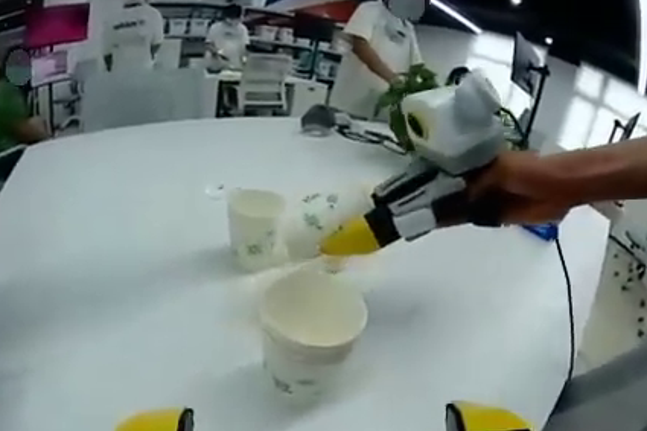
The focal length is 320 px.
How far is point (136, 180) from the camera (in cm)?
56.6
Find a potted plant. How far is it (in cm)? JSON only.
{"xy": [419, 78], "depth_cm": 74.7}
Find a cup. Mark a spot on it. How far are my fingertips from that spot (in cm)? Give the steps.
Where the fingertips would meet: at (310, 387), depth: about 12.4 cm
Cup: at (311, 314), depth: about 23.1 cm
Ahead = object depth - fingertip depth = 23.1 - 12.4 = 10.7 cm
Right of the fingertips: about -0.2 cm
Down from the fingertips: about -1.3 cm
Total distance = sqrt(ahead^2 + right^2 + down^2) = sqrt(10.7^2 + (-0.2)^2 + (-1.3)^2) = 10.8 cm
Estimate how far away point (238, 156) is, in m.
0.754
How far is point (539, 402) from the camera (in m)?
0.299
